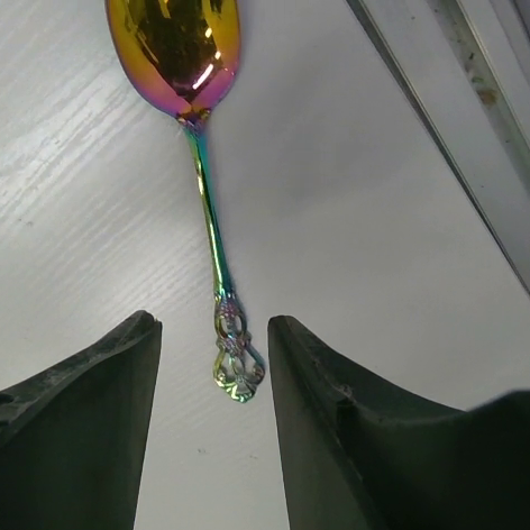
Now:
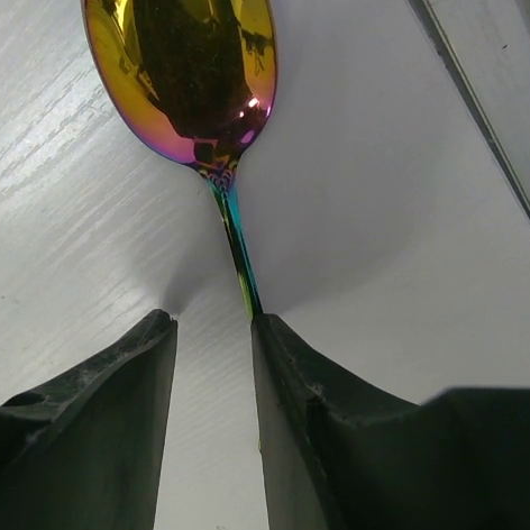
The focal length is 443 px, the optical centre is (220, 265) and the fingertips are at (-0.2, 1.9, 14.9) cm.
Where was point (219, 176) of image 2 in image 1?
[193, 124]
